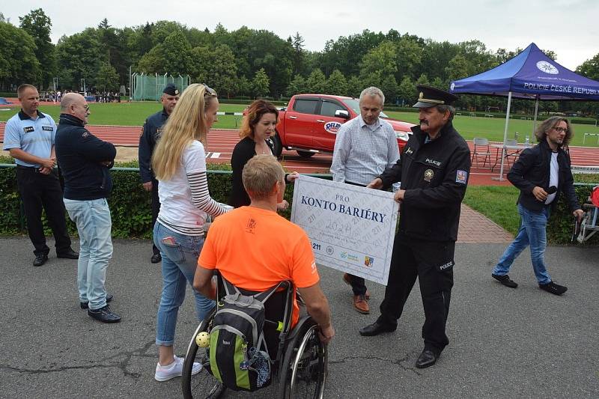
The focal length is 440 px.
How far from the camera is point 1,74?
68.8 metres

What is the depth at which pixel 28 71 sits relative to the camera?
247 ft

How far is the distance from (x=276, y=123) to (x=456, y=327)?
2443mm

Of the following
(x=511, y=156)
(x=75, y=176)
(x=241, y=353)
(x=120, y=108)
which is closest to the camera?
(x=241, y=353)

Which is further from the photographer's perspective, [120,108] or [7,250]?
[120,108]

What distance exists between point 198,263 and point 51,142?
12.7 feet

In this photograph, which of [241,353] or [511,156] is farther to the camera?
[511,156]

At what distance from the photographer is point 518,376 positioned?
10.7 ft

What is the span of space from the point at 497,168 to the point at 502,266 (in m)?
10.2

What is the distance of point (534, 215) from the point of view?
4.72 meters

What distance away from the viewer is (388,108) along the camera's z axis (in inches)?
2591

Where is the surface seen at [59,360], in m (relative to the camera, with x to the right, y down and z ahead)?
(-1.76, 1.18, 3.26)

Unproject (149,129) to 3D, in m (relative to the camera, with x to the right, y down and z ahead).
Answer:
(-1.74, -0.82, 5.16)

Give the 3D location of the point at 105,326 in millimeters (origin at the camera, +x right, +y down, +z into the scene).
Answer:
(-1657, 1089, 3807)

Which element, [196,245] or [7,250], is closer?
[196,245]

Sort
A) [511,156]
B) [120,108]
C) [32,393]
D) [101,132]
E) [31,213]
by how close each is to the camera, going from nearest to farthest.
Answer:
[32,393] < [31,213] < [511,156] < [101,132] < [120,108]

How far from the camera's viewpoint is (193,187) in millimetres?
2764

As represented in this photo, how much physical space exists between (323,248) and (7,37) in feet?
281

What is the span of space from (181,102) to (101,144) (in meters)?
1.35

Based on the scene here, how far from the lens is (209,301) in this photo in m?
3.07

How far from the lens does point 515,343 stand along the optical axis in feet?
12.3

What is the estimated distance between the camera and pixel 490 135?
28.2 metres

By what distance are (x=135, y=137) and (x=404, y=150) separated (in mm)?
17265
